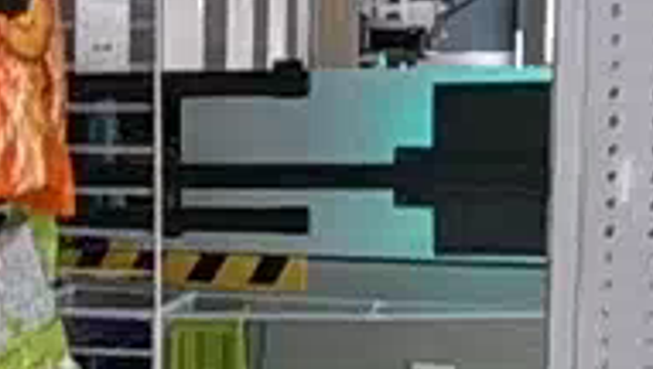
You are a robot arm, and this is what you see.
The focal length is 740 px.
Give the depth of the spot at pixel [268, 295] relative to the camera.
(a) 7.1 feet
(b) 15.6 feet
(c) 34.1 feet
=> (a) 7.1 feet
Is the spot at pixel [227, 343] in front of the spot at pixel [336, 227], as seen from the camera?
(a) Yes
(b) No
=> (a) Yes
Depth estimate for the spot at pixel [623, 93], please.
(a) 1.4 feet
(b) 2.9 feet
=> (a) 1.4 feet
How far from the camera would you say the spot at pixel [347, 148] is?
(a) 7.2 feet
(b) 14.3 feet
(c) 10.1 feet
(d) 5.1 feet
=> (a) 7.2 feet
depth of the spot at pixel [521, 227]
(a) 4.6 feet
(b) 9.2 feet
(c) 1.2 feet
(d) 2.3 feet
=> (a) 4.6 feet
